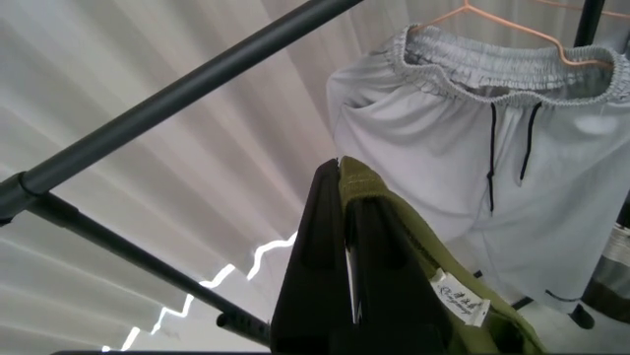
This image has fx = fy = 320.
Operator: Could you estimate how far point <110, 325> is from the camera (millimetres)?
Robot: 1390 millimetres from the camera.
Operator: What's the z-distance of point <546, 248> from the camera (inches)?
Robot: Maybe 24 inches.
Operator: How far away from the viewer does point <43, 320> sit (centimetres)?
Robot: It's about 122 centimetres away.
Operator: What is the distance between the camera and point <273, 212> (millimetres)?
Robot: Roughly 1356 millimetres from the viewpoint.
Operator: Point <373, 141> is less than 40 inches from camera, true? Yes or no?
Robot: yes
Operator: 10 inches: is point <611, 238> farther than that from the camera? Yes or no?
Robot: yes
